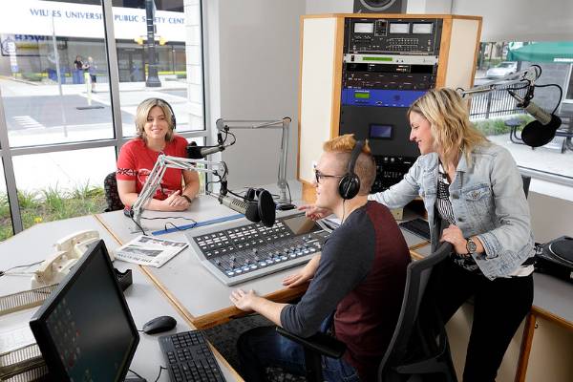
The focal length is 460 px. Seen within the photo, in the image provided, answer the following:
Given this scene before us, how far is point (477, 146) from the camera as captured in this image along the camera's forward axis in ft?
5.63

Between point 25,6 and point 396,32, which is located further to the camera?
point 25,6

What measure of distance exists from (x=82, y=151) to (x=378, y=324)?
2.86 m

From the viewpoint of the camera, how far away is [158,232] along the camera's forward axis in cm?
212

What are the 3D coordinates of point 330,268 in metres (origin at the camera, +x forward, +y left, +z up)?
(1.33, -0.13, -0.23)

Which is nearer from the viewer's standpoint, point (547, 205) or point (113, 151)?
point (547, 205)

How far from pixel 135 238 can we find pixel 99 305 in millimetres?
1032

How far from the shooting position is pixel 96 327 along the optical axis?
1.01 m

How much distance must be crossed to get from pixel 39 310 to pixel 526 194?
195 centimetres

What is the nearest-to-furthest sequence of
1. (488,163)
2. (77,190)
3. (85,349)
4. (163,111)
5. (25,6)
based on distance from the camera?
(85,349)
(488,163)
(163,111)
(25,6)
(77,190)

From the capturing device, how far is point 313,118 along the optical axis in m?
2.73

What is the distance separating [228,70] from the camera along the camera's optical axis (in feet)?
12.0

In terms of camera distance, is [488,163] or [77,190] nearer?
[488,163]

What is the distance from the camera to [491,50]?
2961 mm

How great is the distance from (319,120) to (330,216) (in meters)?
0.68

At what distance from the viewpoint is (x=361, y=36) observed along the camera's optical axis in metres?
2.45

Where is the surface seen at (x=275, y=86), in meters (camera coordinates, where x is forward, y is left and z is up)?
(3.92, 0.09, 0.89)

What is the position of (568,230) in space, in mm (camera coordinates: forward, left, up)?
(2471, -1517, -213)

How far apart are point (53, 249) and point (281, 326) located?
1088 mm

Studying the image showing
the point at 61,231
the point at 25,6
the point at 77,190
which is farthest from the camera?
the point at 77,190

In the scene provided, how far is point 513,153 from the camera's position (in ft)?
10.0

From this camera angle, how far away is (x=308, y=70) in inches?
106

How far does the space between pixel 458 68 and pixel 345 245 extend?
1477 millimetres
